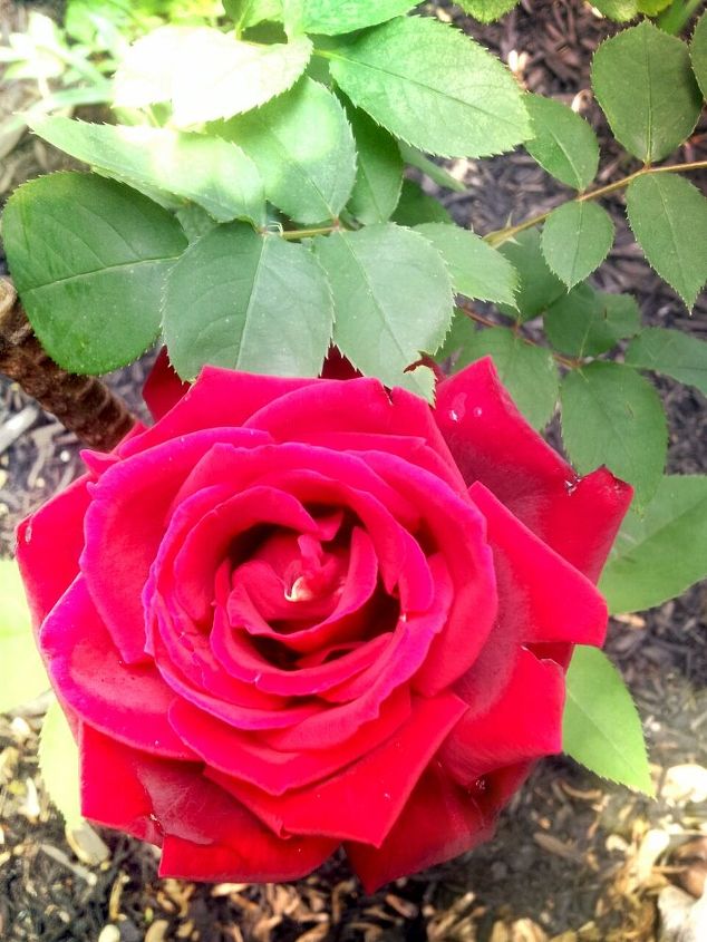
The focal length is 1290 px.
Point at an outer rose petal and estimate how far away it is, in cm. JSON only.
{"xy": [529, 468], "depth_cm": 23.8}
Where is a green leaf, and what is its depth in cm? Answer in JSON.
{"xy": [166, 164], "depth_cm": 25.7}
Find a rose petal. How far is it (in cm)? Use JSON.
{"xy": [360, 783], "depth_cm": 21.4}
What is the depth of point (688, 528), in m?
0.350
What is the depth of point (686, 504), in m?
0.354
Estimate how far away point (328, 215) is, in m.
0.269
